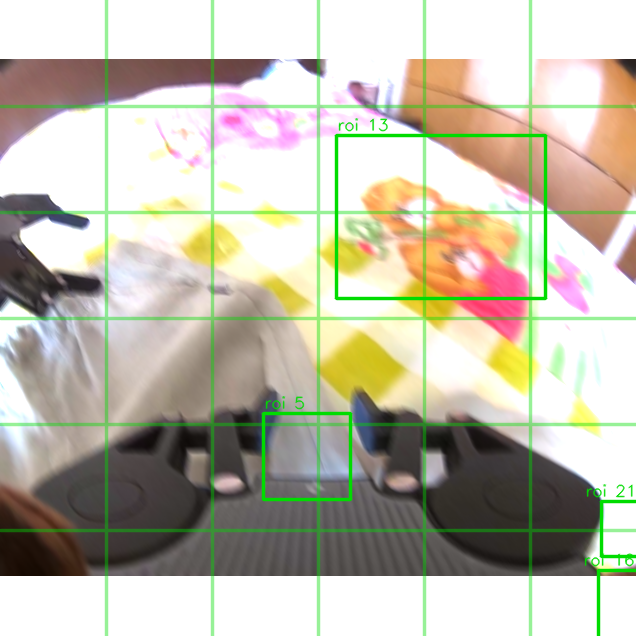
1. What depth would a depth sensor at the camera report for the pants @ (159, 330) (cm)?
~20.9 centimeters
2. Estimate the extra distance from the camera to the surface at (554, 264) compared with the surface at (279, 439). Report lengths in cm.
~20.1 centimeters
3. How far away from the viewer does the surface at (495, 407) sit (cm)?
~20.5 centimeters
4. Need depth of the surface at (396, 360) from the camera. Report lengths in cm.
~23.6 centimeters
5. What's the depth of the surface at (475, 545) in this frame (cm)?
~3.5 centimeters
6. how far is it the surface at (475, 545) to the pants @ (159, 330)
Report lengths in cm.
~23.0 centimeters
